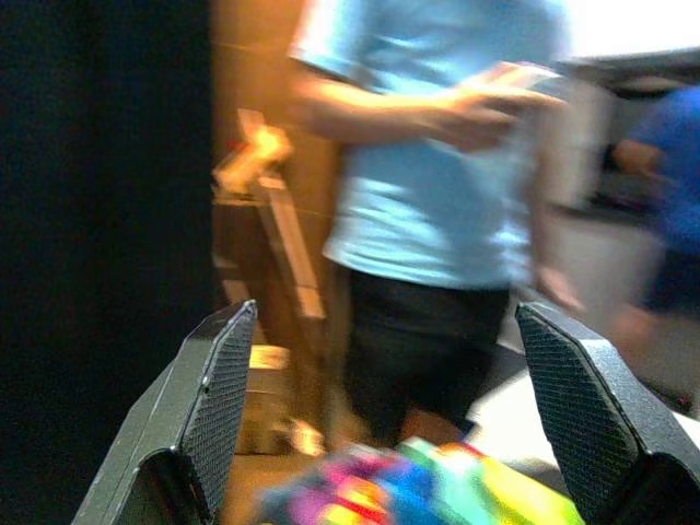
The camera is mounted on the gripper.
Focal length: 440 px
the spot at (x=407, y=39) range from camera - 23 inches
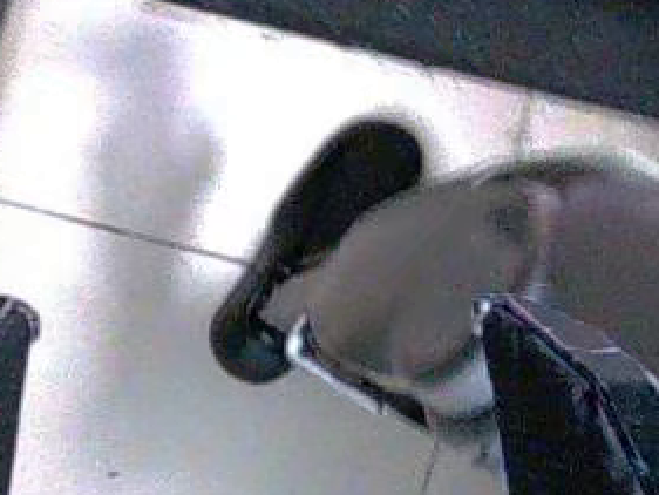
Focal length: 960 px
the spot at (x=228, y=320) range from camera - 25 inches
